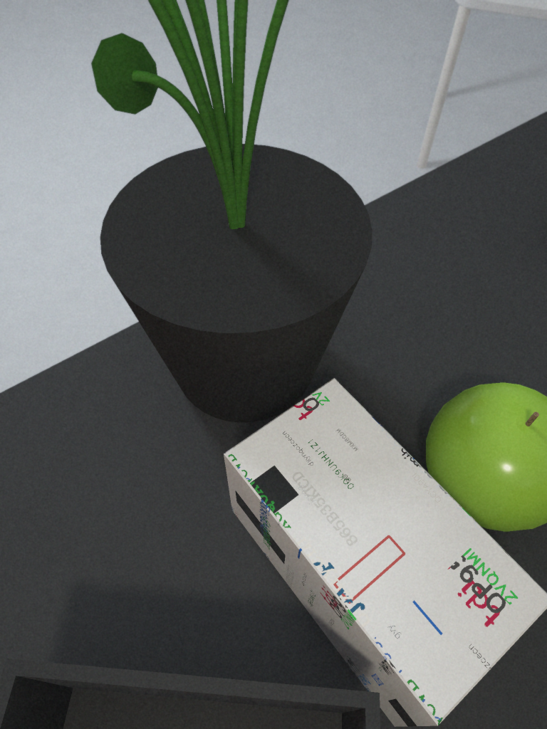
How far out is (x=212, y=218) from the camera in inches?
10.85

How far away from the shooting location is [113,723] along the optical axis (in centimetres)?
25.6

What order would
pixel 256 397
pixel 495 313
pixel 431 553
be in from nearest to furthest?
pixel 431 553 → pixel 256 397 → pixel 495 313

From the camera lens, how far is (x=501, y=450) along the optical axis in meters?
0.263

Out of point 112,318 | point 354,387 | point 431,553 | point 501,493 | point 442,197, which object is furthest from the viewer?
point 112,318

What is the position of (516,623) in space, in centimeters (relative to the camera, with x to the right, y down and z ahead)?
(9.4, 10.0, 21.1)

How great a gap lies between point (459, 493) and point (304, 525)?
0.304 feet

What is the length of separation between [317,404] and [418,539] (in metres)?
0.075

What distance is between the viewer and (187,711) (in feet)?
0.848

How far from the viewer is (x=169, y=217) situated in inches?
10.84

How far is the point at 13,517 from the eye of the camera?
1.023 ft

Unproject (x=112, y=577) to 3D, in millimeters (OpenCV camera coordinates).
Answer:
(-87, 115, 294)

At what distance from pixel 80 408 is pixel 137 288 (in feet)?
0.444

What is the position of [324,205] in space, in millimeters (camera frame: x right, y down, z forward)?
(26, -82, 282)

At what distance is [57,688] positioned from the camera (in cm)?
24.4

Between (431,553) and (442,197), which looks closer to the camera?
(431,553)

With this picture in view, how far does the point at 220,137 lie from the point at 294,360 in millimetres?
111

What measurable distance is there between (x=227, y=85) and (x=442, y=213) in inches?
11.06

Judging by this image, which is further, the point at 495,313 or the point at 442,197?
the point at 442,197

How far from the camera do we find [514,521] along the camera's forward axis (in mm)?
270

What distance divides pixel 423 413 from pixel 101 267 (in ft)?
3.893

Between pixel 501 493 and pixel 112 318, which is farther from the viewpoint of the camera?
pixel 112 318

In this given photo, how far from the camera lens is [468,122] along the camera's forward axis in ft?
5.724
